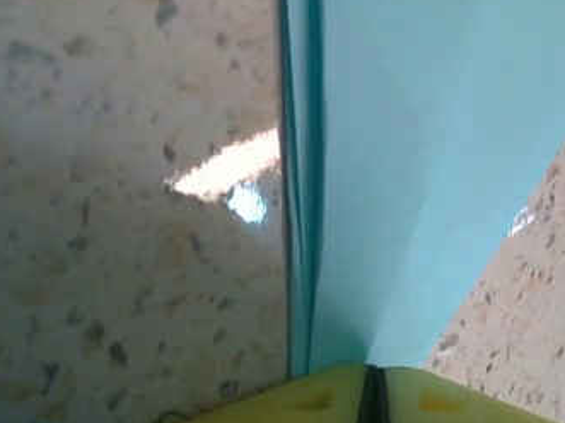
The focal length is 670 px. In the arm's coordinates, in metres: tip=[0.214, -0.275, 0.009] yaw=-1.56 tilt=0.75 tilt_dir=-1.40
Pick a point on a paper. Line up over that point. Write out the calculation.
Paper: at (460, 11)
Where the gripper would land: (361, 389)
Offset right in the image ≈ 0.019 m
Offset up in the image ≈ 0.052 m
Image right, in the arm's axes = (cos(yaw), sin(yaw)) = (cos(-1.56), sin(-1.56)) = (0.011, -1.000)
Image up, in the arm's axes = (-sin(yaw), cos(yaw)) = (1.000, 0.011)
Move = offset right × image right + offset up × image up = 0.019 × (0.011, -1.000) + 0.052 × (1.000, 0.011) = (0.052, -0.018) m
New position = tip + move = (0.214, -0.275) + (0.052, -0.018) = (0.266, -0.293) m
Length of the move = √(0.052² + (-0.018)²) = 0.055 m
Lined up before moving (within 0.02 m)? 0.055 ≥ 0.02, so no
